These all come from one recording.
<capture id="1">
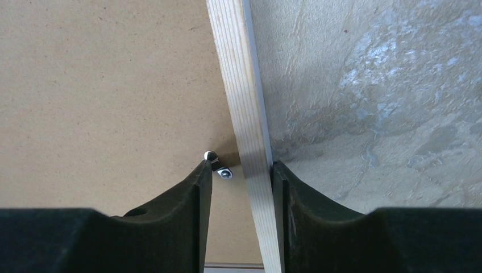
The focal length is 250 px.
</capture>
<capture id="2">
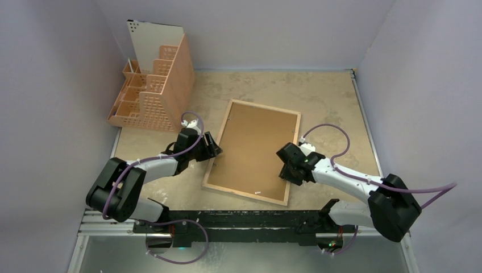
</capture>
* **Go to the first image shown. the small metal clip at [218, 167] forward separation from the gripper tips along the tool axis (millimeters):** 6
